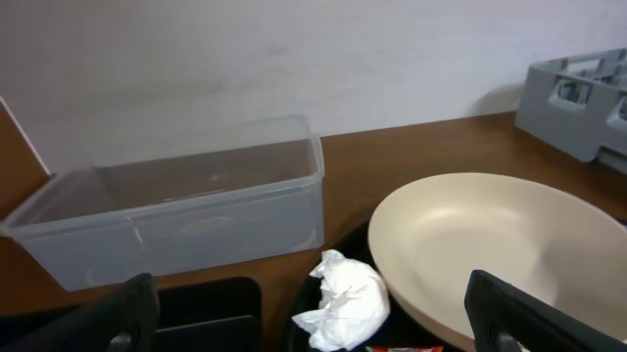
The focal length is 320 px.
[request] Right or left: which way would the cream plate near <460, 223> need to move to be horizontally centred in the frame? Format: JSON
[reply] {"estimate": "left"}
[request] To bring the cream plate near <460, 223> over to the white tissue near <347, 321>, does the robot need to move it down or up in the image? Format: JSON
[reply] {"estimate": "down"}
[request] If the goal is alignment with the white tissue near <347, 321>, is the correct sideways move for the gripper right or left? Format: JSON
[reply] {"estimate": "right"}
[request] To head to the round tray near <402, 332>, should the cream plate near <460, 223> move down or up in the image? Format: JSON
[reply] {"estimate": "down"}
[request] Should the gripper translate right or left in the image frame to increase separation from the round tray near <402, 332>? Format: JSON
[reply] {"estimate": "left"}
